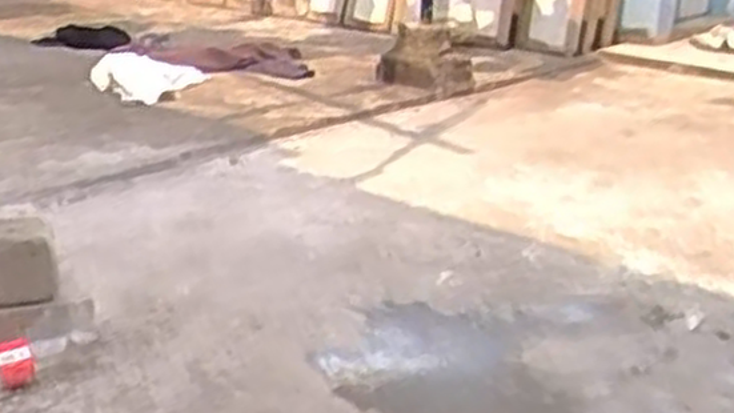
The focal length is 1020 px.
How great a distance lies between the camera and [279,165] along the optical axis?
2416mm

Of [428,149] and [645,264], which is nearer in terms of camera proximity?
[645,264]

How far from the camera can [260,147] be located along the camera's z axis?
2.535 metres

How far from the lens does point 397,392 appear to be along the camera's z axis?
139.8cm

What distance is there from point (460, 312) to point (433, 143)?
40.07 inches

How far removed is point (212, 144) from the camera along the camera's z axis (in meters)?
2.517

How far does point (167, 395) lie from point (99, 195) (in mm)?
853

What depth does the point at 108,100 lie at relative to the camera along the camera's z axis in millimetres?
2852

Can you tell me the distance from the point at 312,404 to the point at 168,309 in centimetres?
35.6

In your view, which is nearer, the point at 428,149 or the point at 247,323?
the point at 247,323

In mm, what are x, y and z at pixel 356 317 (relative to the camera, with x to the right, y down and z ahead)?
(-17, 177, 1626)

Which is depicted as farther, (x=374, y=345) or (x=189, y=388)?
(x=374, y=345)

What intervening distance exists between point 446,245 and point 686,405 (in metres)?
1.150

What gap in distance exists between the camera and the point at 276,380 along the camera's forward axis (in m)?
1.417

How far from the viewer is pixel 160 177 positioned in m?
2.239

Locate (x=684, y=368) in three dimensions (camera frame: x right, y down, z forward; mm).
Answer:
(272, 139, 877)

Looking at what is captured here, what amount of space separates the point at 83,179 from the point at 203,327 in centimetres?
72.9

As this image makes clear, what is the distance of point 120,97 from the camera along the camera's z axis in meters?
2.838

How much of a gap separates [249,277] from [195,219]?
306 mm

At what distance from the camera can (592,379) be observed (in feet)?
4.739

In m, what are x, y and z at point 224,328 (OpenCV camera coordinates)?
(-0.221, 0.189, 1.578)

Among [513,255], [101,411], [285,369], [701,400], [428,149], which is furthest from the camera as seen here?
[428,149]

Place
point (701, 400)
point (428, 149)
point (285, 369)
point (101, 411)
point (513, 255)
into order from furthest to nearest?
point (428, 149) → point (513, 255) → point (285, 369) → point (101, 411) → point (701, 400)
